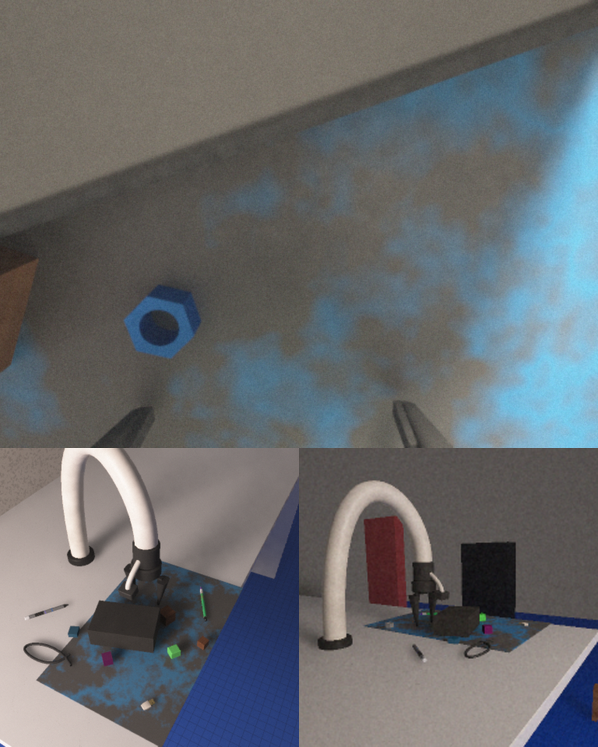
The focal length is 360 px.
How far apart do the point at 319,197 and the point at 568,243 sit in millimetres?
71

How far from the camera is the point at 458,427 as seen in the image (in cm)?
11.3

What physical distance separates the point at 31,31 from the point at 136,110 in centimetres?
1.1

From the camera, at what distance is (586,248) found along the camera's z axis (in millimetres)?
102

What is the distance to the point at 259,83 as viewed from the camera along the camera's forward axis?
3.5 cm

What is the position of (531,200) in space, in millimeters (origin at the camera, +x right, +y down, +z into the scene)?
(64, -7, 98)

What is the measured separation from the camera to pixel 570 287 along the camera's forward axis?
0.104 meters

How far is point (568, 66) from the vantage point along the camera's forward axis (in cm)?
9.1

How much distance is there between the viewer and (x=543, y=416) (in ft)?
0.371

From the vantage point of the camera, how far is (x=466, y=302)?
104 mm

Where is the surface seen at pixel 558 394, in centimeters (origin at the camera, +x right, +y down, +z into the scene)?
(8.0, 5.3, 11.2)

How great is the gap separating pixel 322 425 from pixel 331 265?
2.07 inches

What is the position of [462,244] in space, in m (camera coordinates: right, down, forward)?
(0.046, 0.006, 0.101)

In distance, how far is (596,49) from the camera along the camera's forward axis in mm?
91

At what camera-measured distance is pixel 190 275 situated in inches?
3.95
